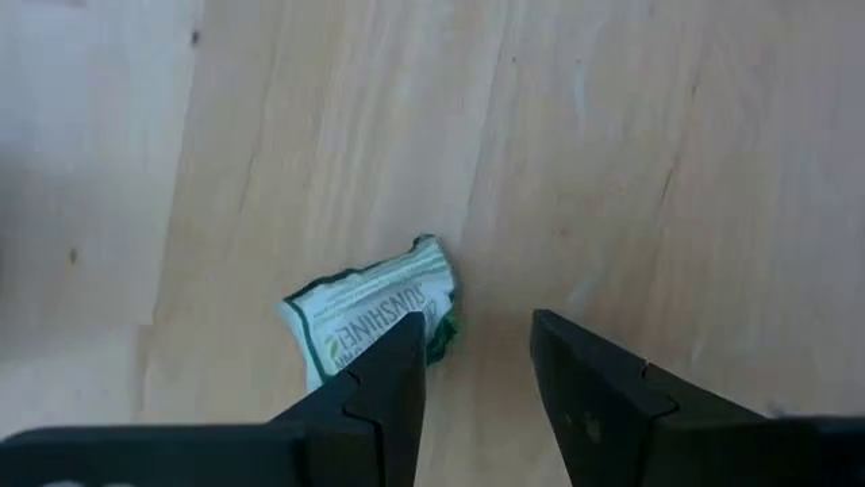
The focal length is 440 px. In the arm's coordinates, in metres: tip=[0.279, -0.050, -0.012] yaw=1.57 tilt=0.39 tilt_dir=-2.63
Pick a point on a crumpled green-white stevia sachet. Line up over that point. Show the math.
Crumpled green-white stevia sachet: at (372, 314)
Going straight down, the gripper lands at: (477, 322)
Error right in the picture ≈ -0.027 m
Error up in the picture ≈ 0.002 m
Picture right, in the arm's axes = (cos(yaw), sin(yaw)) = (cos(1.57), sin(1.57)) = (0.001, 1.000)
Picture up, in the arm's axes = (-sin(yaw), cos(yaw)) = (-1.000, 0.001)
Move = error right × picture right + error up × picture up = -0.027 × (0.001, 1.000) + 0.002 × (-1.000, 0.001) = (-0.002, -0.027) m
New position = tip + move = (0.279, -0.050) + (-0.002, -0.027) = (0.277, -0.077) m
Length of the move = √((-0.002)² + (-0.027)²) = 0.027 m
Lined up before the move (within 0.02 m)? 0.027 ≥ 0.02, so no
